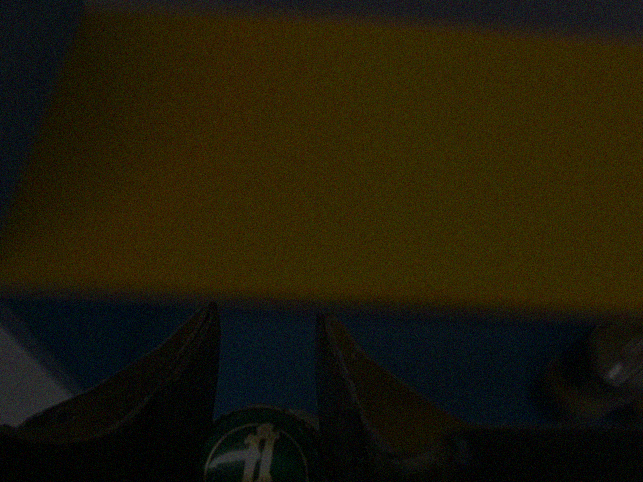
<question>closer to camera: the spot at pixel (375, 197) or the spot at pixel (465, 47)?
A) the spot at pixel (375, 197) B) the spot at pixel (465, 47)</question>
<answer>A) the spot at pixel (375, 197)</answer>
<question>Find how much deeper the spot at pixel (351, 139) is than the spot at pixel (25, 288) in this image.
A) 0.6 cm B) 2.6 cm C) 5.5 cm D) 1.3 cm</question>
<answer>C) 5.5 cm</answer>
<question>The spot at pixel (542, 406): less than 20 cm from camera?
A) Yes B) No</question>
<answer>B) No</answer>
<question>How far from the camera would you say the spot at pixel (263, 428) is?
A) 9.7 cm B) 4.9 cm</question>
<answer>A) 9.7 cm</answer>
